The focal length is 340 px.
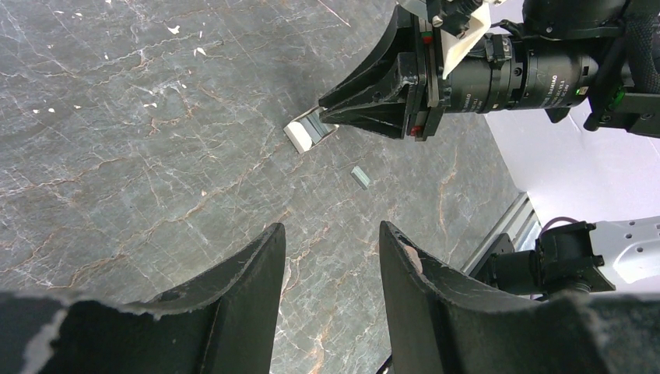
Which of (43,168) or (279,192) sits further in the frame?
(279,192)

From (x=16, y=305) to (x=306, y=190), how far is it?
289 millimetres

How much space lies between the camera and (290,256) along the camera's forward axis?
0.289 metres

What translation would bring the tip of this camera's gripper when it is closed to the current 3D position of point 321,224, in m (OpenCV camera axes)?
(-0.011, 0.016, 0.174)

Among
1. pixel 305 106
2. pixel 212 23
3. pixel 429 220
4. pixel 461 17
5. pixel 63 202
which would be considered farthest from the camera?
pixel 429 220

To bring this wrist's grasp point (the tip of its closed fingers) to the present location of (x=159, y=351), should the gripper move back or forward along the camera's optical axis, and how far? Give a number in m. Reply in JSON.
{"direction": "back", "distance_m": 0.101}

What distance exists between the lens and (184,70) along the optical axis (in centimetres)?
27.4

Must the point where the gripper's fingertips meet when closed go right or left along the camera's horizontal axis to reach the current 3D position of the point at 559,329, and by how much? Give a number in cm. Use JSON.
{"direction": "right", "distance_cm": 2.5}

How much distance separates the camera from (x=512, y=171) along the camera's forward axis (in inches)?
29.25

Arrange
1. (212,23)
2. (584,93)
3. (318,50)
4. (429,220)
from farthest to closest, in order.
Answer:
(429,220), (318,50), (212,23), (584,93)

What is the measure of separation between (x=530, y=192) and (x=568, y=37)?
0.607 metres

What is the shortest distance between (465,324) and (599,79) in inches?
10.43

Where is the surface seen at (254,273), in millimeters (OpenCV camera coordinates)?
(-22, 23, 90)

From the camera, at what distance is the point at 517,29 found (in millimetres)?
234

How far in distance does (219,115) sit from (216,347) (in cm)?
25.1

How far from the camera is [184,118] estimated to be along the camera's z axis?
10.30 inches

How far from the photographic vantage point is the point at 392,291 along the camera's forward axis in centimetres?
11.1

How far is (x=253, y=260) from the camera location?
0.321 ft

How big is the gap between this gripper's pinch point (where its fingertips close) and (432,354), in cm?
8.5

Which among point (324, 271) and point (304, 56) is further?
point (304, 56)

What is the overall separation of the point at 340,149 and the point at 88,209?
0.238 m

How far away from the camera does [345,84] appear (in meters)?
0.292

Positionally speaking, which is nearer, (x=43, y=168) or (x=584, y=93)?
(x=43, y=168)

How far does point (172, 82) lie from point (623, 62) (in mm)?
320

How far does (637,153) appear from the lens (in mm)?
602

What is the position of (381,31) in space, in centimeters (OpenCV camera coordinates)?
(7.1, -24.1, 51.6)

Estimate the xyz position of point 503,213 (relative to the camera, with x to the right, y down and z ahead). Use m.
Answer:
(0.317, 0.049, 0.630)
